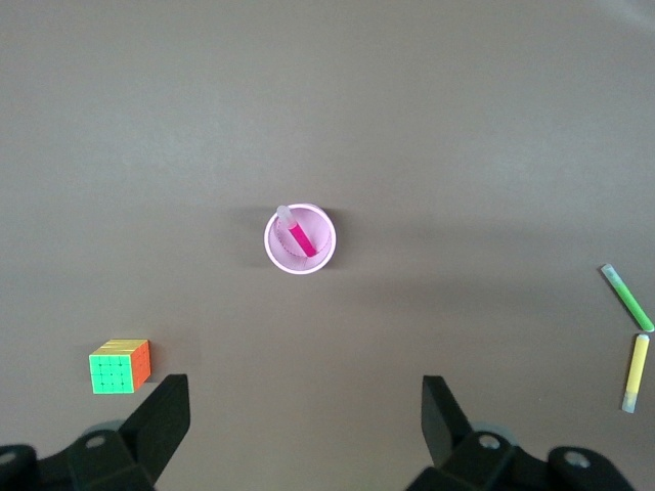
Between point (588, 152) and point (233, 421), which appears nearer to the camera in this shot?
point (588, 152)

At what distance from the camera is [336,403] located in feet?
2.12

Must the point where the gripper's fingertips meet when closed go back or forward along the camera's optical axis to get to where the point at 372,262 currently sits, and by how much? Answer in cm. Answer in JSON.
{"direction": "forward", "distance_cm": 44.3}

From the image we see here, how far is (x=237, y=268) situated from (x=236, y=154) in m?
0.17

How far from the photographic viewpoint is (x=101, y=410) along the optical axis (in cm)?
64.3

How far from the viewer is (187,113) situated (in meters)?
0.57

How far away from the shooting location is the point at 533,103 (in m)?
0.57

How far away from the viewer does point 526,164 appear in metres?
0.58

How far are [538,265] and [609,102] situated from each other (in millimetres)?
255

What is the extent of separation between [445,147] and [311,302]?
30.7 cm

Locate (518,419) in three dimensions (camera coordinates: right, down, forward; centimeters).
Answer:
(31.2, 28.3, 65.4)

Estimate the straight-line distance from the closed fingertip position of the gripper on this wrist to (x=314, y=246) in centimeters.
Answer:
43.3

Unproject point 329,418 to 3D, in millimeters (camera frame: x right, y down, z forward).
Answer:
(-2, 278, 650)

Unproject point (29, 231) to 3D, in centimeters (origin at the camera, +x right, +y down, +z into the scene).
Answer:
(-45.5, -2.7, 59.4)

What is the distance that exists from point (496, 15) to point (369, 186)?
29.5 centimetres

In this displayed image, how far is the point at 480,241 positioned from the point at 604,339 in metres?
0.26

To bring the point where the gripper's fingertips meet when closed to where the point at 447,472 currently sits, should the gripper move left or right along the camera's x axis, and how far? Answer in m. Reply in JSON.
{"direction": "right", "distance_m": 0.038}

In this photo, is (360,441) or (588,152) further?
(360,441)

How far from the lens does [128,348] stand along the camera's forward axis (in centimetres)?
59.0

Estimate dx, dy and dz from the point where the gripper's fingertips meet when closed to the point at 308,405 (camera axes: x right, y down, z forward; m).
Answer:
(-0.025, 0.192, 0.481)

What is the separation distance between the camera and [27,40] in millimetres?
551

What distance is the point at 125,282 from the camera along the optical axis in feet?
2.00

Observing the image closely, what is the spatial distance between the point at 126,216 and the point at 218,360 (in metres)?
0.26

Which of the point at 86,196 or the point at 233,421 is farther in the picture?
the point at 233,421

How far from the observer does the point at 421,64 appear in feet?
1.84
